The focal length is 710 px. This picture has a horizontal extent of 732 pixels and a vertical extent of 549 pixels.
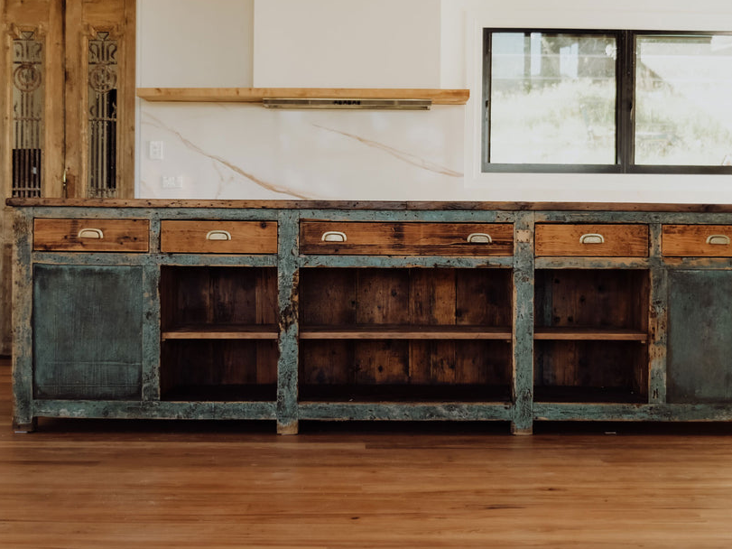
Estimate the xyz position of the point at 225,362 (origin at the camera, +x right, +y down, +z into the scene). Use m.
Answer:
(-0.61, 0.38, 3.12)

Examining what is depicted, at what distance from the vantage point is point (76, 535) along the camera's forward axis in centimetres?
181

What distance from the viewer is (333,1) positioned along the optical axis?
3988mm

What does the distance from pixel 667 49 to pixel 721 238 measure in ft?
7.38

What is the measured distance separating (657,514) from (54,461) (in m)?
1.90

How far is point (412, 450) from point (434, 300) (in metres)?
0.73

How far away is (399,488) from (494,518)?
348mm

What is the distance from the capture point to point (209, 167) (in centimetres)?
428

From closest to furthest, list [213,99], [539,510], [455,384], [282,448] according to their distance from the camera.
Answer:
[539,510] → [282,448] → [455,384] → [213,99]

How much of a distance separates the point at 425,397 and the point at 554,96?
2.49 metres

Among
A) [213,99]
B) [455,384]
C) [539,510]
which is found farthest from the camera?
[213,99]

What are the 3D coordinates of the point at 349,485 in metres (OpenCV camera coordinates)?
(-0.05, 0.64, 2.16)

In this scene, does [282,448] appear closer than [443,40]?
Yes

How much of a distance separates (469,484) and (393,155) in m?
2.45

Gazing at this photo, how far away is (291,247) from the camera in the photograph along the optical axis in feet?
8.86

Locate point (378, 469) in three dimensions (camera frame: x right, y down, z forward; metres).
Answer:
(0.04, 0.63, 2.32)

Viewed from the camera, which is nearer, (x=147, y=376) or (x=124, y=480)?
(x=124, y=480)

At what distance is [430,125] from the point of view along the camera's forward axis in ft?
13.8

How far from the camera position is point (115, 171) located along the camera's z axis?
455 centimetres

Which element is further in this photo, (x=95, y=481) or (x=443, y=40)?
(x=443, y=40)

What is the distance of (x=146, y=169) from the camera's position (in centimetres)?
433

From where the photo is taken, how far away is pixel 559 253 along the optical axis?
105 inches

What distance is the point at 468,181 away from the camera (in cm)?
435
